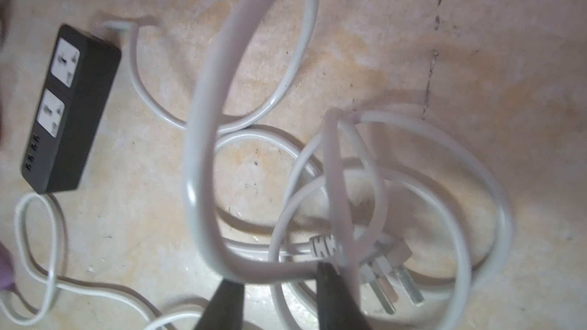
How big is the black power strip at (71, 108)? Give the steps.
Physical span: about 15.5 cm
Edges: (47, 193), (92, 36)
Span in pixels = sqrt((92 - 47)^2 + (193 - 36)^2) = 163 px
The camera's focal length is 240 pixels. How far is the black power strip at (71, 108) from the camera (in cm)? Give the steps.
Depth = focal length * physical span / span in pixels = 240 * 15.5 / 163 = 22.8 cm
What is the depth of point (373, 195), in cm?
16.3
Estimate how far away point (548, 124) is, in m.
0.131
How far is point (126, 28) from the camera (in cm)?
24.7
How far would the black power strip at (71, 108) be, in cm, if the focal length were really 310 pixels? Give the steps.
Depth = focal length * physical span / span in pixels = 310 * 15.5 / 163 = 29.5 cm
